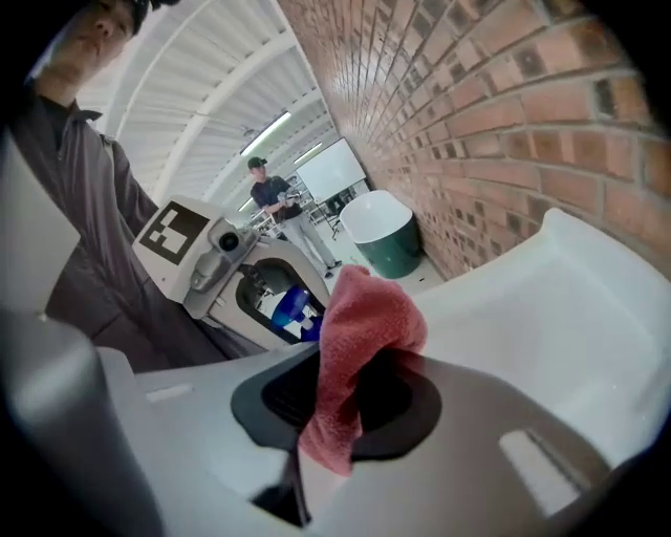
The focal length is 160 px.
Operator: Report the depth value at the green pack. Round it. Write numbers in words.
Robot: not in frame
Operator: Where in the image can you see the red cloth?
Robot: x=361, y=325
